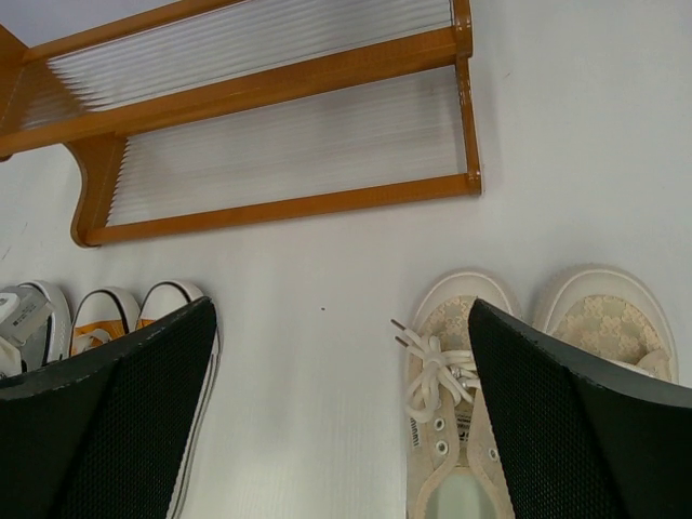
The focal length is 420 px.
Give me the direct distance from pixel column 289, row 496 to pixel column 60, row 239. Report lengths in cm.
~46.4 cm
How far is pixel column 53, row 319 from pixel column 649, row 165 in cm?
~64.3 cm
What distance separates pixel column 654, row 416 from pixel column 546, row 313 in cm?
~27.3 cm
